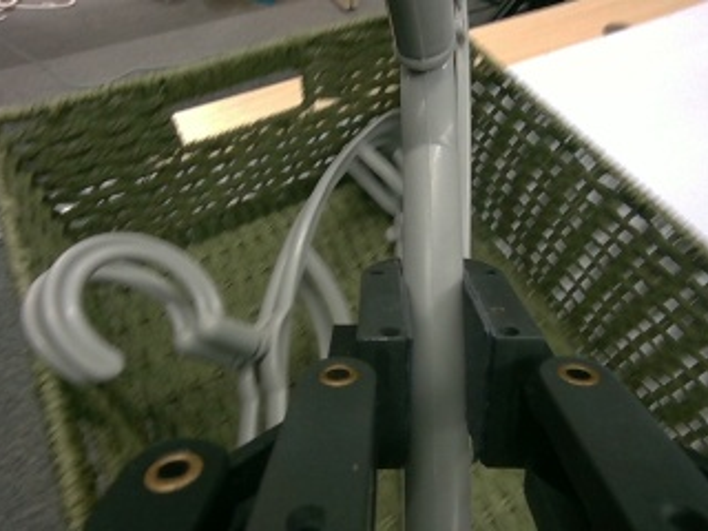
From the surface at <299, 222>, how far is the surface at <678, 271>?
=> 0.186 m
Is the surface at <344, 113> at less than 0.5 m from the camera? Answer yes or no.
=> yes
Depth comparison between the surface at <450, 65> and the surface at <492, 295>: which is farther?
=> the surface at <450, 65>
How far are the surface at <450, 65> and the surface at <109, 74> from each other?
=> 1.712 m
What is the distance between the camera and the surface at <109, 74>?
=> 1.541 m
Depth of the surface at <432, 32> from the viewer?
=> 0.103 m
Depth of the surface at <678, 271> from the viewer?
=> 0.212 m
